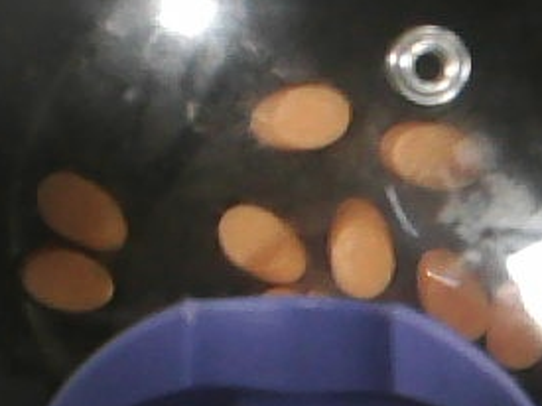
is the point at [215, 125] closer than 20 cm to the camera No.
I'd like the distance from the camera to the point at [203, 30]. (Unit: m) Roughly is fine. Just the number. 0.23
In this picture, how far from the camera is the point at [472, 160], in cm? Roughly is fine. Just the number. 24
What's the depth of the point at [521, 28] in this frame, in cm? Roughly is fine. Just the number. 23
